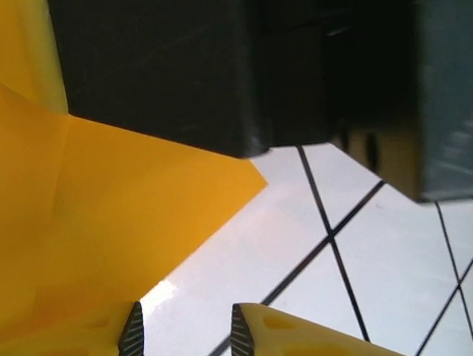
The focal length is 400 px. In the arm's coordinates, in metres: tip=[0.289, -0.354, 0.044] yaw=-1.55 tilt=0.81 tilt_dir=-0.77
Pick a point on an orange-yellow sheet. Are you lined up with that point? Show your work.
Orange-yellow sheet: pixel (31, 217)
Spot straight below the gripper: (121, 295)
Offset right in the picture ≈ -0.028 m
Offset up in the picture ≈ 0.024 m
Picture right, in the arm's axes = (cos(yaw), sin(yaw)) = (cos(-1.55), sin(-1.55)) = (0.021, -1.000)
Picture up, in the arm's axes = (-sin(yaw), cos(yaw)) = (1.000, 0.021)
Move = offset right × picture right + offset up × picture up = -0.028 × (0.021, -1.000) + 0.024 × (1.000, 0.021) = (0.023, 0.029) m
Target = tip + move = (0.289, -0.354) + (0.023, 0.029) = (0.312, -0.325) m
Distance to move = √(0.023² + 0.029²) = 0.037 m
Lined up (within 0.02 m)? 0.037 ≥ 0.02, so no
